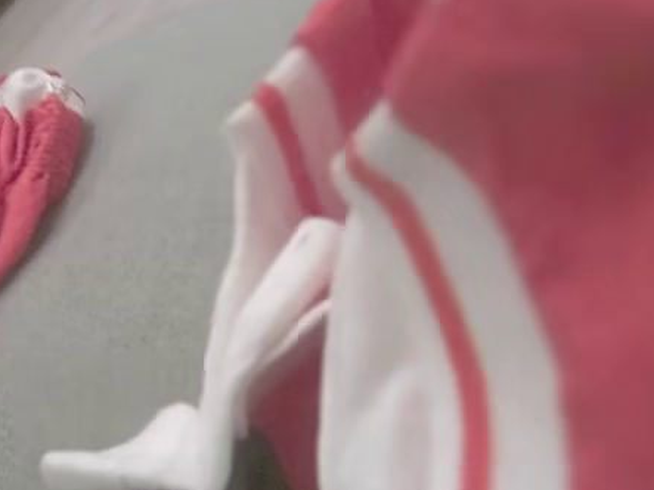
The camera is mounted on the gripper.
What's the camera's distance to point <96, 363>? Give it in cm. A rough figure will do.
28

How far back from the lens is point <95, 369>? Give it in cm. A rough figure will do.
28

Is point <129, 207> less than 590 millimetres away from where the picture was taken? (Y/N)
Y

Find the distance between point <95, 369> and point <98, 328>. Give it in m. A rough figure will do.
0.02

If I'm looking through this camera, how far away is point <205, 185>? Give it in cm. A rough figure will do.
33

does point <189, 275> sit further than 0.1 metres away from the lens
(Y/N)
Y

